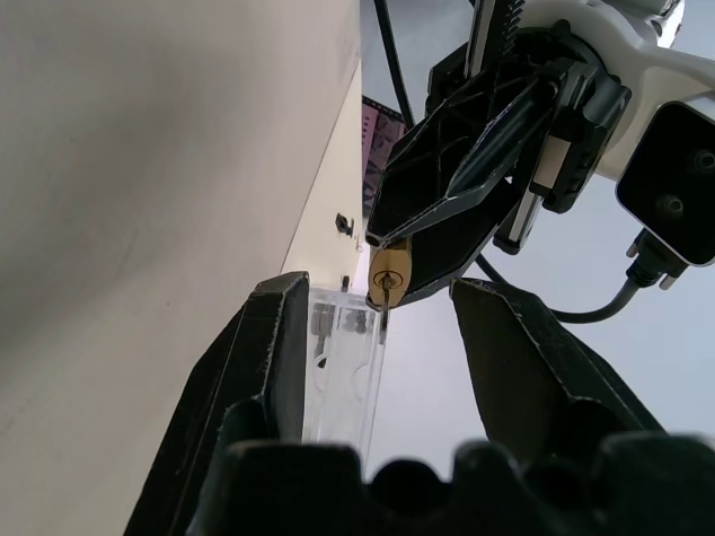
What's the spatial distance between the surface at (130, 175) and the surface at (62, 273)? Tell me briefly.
Roughly 4.4 cm.

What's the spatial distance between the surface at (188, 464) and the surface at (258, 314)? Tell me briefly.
Roughly 2.6 cm.

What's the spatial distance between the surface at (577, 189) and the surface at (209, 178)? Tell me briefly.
Roughly 16.4 cm.

